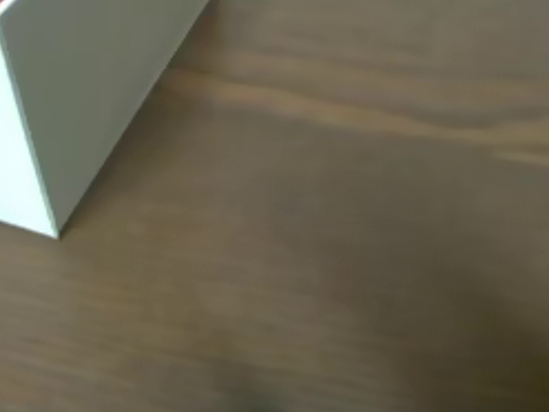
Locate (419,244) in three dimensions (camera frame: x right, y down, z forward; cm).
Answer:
(5.7, 1.5, 28.4)

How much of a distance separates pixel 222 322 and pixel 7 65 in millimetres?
113

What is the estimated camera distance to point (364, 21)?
0.376 meters

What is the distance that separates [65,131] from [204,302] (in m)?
0.079

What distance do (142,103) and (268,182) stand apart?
74 mm

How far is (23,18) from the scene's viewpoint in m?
0.208

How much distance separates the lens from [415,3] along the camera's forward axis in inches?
15.31

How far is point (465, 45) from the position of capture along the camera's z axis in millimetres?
366

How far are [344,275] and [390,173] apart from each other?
5.7cm

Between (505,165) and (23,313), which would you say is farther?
(505,165)

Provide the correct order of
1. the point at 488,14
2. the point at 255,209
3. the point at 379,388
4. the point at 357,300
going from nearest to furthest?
the point at 379,388, the point at 357,300, the point at 255,209, the point at 488,14

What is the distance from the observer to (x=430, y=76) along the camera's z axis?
0.349 metres

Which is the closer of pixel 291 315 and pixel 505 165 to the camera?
pixel 291 315

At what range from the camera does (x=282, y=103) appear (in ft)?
1.088

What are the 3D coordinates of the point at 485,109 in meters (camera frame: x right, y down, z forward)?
(0.099, -0.045, 0.336)

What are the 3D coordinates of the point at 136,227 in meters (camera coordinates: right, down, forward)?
(-0.054, 0.008, 0.282)

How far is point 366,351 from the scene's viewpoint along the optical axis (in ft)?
0.830

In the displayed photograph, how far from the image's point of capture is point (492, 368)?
251 mm

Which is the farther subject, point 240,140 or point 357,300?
point 240,140

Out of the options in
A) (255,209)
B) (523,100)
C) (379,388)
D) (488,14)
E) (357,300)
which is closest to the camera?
(379,388)

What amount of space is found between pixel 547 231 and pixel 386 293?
0.076 metres

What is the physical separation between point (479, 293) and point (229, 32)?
0.182m

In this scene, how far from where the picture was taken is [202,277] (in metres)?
0.269
